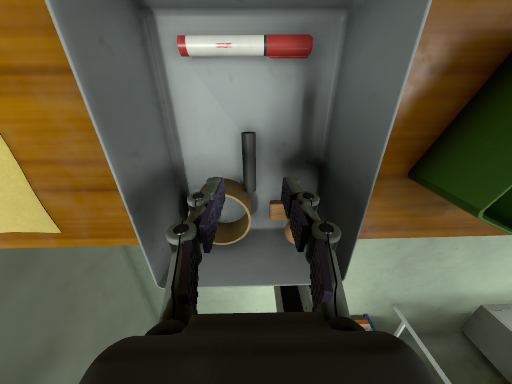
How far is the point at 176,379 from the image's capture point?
3.6cm

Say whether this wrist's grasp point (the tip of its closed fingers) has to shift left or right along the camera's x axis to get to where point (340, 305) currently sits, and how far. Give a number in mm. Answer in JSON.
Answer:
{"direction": "right", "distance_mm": 34}

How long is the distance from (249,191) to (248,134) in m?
0.08

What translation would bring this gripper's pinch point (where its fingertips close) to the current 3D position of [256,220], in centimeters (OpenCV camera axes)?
(0.3, 4.1, 15.9)

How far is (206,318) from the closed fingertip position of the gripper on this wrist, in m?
0.10

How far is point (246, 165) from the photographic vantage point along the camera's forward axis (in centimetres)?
23.7

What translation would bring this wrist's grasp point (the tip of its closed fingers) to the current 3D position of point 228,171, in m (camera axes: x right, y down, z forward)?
(-0.037, -0.035, 0.119)

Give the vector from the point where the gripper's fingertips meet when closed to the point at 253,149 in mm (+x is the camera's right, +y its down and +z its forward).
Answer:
(-1, -60, 89)

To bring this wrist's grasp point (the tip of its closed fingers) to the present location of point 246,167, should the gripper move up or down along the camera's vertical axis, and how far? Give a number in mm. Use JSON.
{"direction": "up", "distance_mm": 38}

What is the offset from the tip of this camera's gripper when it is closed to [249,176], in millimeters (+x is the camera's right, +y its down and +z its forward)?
(-7, -27, 103)

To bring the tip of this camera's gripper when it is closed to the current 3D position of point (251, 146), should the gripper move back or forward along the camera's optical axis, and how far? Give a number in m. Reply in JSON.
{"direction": "forward", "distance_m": 0.086}

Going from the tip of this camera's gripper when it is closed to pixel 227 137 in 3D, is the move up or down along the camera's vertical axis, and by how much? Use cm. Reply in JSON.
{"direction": "up", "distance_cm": 7.8}

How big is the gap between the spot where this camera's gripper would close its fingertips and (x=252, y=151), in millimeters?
106

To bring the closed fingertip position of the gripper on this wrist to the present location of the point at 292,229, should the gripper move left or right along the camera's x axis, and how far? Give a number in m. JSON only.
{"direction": "right", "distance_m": 0.026}

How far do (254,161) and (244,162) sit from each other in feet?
0.04

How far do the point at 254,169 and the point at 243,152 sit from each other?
0.088 feet

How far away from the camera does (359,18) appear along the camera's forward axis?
16.8cm

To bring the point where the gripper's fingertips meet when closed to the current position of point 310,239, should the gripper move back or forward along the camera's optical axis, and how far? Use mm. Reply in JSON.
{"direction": "back", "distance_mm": 42}

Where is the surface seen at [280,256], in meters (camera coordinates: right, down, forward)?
(0.034, 0.091, 0.254)

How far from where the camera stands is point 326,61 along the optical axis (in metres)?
0.20
